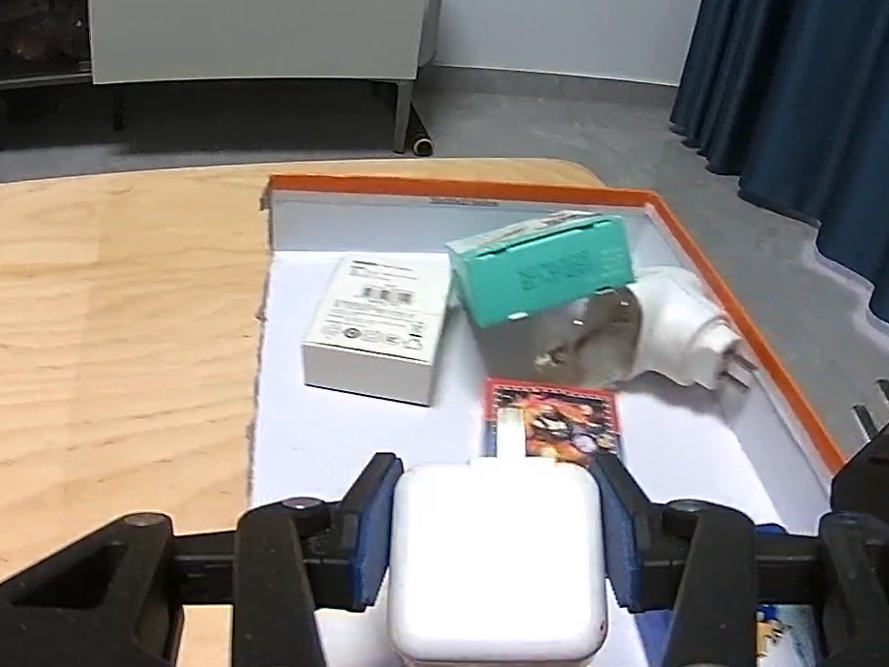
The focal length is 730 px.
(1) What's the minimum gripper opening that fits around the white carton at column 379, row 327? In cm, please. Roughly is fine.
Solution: I'd put it at 6 centimeters.
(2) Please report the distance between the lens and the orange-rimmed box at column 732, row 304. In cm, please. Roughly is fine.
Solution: The orange-rimmed box at column 732, row 304 sits about 34 centimeters away.
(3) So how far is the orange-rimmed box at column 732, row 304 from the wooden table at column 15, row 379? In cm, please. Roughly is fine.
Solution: About 35 centimeters.
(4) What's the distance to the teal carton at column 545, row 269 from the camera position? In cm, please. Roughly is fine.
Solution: I'd estimate 30 centimeters.
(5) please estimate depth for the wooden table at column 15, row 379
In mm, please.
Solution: The wooden table at column 15, row 379 sits about 287 millimeters away.
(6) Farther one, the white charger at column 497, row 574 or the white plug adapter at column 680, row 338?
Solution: The white plug adapter, I'd say.
